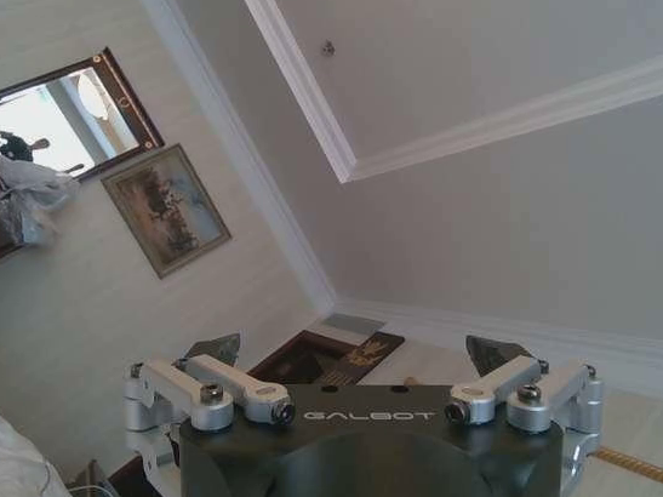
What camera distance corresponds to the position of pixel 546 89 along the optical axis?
176.8 cm

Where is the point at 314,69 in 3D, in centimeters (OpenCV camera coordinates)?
(-10.0, -105.9, 277.4)

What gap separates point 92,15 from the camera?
3186 mm

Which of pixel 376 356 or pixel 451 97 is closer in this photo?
pixel 451 97

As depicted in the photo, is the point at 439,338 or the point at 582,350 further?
the point at 439,338

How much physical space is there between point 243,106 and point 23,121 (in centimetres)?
141.1

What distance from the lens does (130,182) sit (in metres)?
3.279

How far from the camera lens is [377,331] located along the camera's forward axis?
3193 mm

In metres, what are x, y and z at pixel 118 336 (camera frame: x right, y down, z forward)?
(-1.456, 0.600, 3.242)

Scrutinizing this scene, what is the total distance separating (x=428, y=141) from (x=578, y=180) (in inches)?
32.15

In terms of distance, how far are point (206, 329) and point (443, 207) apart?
6.643 feet

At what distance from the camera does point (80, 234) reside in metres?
3.141

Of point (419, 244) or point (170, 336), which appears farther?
point (170, 336)

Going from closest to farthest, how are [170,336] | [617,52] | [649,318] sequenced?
[617,52] < [649,318] < [170,336]

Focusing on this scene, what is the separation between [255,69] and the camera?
3.039 meters

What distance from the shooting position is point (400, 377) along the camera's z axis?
255.7cm

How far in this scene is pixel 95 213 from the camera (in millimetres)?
3186

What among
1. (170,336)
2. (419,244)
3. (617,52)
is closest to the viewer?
(617,52)

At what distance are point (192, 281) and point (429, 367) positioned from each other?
6.076ft

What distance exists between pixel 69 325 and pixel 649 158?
3269 mm

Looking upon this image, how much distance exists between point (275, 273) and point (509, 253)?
2.041m

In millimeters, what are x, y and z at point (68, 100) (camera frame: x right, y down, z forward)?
(-1733, -980, 3073)

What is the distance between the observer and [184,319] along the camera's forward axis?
344.9 cm
